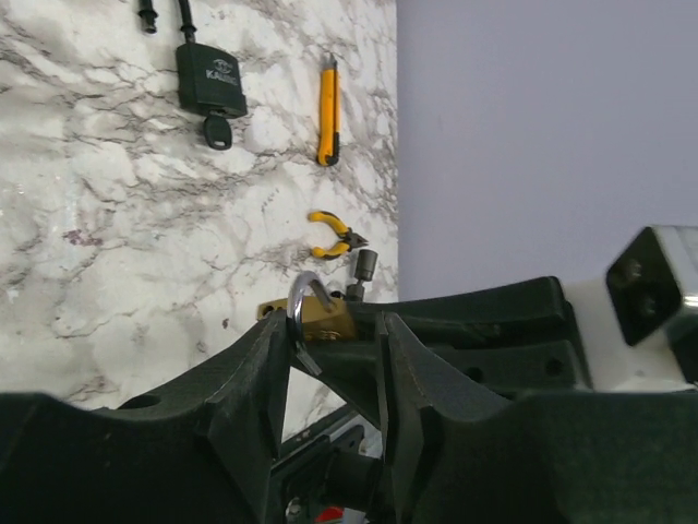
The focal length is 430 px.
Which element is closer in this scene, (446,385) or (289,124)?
(446,385)

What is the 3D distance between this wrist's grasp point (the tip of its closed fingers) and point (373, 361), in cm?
4.2

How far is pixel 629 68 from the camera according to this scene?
656mm

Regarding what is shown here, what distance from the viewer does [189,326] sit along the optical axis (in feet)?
1.14

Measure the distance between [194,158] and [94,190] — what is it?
0.309ft

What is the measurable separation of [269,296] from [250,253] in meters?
0.05

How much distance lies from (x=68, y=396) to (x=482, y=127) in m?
0.72

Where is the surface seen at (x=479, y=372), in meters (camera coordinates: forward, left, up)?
(0.184, -0.054, -0.045)

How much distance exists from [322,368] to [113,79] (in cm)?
24.8

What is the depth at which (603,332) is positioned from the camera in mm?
190

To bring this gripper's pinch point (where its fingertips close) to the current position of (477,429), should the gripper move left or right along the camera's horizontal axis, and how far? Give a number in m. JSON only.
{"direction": "right", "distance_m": 0.019}

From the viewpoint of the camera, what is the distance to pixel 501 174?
0.74m

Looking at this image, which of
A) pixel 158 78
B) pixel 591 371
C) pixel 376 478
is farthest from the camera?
pixel 376 478

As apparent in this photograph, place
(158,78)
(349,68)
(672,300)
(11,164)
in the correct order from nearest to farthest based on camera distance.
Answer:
1. (672,300)
2. (11,164)
3. (158,78)
4. (349,68)

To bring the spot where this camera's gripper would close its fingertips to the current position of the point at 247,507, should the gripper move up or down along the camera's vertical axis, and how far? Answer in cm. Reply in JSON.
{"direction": "down", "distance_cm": 3.1}

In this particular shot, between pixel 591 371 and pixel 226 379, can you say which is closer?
pixel 226 379

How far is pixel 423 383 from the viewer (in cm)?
8.3

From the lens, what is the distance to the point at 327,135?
529mm

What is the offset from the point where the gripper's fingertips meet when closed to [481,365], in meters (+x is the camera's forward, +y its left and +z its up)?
(0.033, -0.062, -0.023)

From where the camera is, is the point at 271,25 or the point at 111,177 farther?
the point at 271,25

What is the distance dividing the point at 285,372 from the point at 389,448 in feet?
0.14

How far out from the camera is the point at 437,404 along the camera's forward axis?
0.230 ft

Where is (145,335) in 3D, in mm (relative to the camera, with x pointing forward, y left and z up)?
(310, 151, -50)

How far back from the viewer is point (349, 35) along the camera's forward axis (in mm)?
615

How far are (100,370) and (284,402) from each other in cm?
20.8

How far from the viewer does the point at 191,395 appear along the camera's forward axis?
0.08 meters

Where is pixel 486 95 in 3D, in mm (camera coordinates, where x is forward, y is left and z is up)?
(750, -237, 303)
